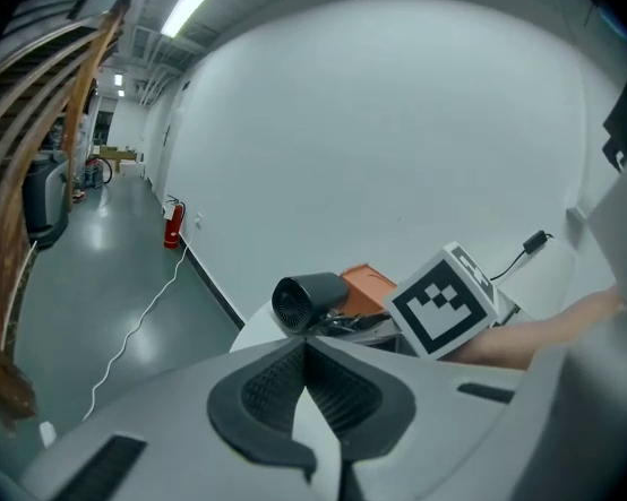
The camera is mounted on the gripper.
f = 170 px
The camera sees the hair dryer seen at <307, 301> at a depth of 20.3 centimeters.
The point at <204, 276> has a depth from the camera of 115.2 centimeters.
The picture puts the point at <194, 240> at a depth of 123.1 centimeters.
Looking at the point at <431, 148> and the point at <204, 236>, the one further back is the point at <204, 236>.
